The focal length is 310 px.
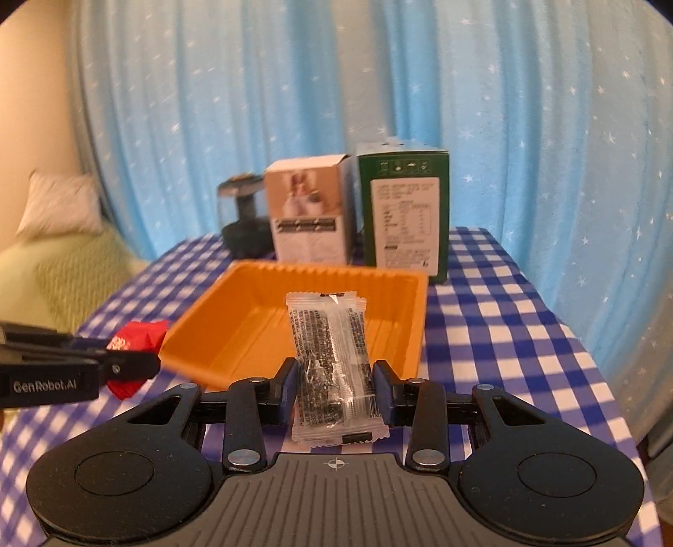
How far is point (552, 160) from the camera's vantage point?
21.56 inches

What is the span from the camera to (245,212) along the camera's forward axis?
61.6 centimetres

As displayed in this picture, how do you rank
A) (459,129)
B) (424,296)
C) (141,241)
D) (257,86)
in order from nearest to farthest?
1. (424,296)
2. (459,129)
3. (257,86)
4. (141,241)

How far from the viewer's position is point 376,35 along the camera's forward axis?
0.495 meters

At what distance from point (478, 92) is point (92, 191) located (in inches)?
61.22

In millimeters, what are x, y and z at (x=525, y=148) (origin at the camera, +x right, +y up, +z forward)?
(447, 337, 591)

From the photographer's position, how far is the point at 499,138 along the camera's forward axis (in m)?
0.554

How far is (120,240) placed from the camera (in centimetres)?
123.5

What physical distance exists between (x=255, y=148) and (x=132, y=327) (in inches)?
30.08

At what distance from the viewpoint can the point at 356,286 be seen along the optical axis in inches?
15.55

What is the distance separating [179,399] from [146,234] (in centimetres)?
145.4

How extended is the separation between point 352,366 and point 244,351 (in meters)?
0.276

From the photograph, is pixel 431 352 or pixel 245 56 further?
pixel 245 56

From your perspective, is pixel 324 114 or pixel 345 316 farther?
pixel 324 114

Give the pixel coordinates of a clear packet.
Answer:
(330, 349)

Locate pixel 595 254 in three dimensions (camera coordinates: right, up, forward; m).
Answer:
(0.646, 0.090, 0.581)

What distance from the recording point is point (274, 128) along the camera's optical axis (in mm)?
753

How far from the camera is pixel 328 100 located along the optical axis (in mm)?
731
